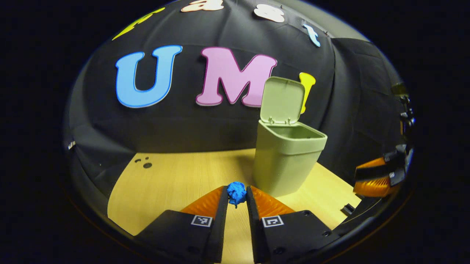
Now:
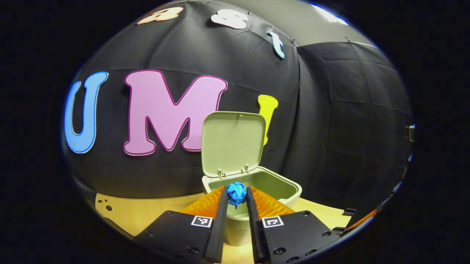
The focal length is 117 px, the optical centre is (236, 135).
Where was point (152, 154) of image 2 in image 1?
[218, 105]
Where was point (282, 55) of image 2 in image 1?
[318, 44]
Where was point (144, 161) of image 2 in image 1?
[209, 112]
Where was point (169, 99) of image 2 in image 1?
[236, 67]
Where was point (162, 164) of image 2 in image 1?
[223, 114]
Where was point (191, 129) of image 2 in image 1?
[250, 89]
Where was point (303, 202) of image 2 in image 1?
[323, 170]
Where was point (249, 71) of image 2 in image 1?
[292, 54]
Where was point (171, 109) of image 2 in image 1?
[237, 74]
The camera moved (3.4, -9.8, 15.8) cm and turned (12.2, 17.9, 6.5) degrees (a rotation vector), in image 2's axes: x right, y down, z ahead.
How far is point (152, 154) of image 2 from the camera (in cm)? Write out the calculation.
In image 1: (218, 105)
Lens distortion: too large to triangulate
Depth ≈ 31.0 cm
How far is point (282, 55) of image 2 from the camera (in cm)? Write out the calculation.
In image 1: (318, 44)
Lens distortion: too large to triangulate
Depth ≈ 60.5 cm
